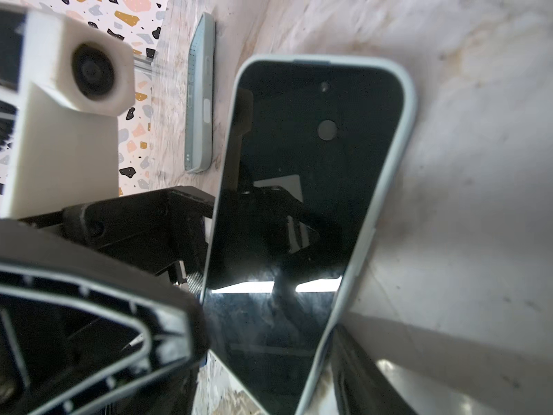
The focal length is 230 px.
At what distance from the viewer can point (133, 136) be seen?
2.324ft

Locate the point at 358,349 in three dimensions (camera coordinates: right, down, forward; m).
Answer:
(0.028, 0.045, 0.081)

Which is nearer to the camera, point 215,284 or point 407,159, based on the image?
point 407,159

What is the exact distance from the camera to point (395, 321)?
79 millimetres

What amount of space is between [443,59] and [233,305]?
12.4 cm

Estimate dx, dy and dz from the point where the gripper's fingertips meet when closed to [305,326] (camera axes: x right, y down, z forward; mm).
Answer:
(16, -4, 3)

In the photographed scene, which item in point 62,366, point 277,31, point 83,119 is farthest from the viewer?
point 277,31

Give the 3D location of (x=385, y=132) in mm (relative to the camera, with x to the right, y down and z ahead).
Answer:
(35, -22, 76)

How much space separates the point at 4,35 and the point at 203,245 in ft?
0.371

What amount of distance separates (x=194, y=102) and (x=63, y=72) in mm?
206

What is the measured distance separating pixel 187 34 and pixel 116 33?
0.473m

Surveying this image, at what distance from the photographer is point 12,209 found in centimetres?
8.3

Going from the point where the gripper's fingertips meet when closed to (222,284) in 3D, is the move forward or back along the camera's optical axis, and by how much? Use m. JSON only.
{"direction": "forward", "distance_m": 0.029}

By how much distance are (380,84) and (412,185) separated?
0.104ft

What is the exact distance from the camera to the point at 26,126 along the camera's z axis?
84mm

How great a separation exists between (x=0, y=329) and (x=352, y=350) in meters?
0.104

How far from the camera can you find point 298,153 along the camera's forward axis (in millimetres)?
96

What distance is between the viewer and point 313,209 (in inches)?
3.68

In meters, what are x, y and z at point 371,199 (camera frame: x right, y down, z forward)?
(0.032, -0.003, 0.080)

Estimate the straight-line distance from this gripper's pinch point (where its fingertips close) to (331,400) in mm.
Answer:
38

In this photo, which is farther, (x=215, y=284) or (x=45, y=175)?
(x=215, y=284)

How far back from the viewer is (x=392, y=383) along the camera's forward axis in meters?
0.080

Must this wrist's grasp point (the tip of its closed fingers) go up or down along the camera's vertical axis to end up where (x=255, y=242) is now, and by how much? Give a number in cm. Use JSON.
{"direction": "up", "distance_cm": 3.4}

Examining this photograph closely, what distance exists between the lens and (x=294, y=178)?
0.321 feet

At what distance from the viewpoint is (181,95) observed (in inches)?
13.79

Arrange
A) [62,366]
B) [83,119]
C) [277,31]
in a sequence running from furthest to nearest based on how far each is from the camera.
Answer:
1. [277,31]
2. [83,119]
3. [62,366]

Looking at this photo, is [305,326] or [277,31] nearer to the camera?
[305,326]
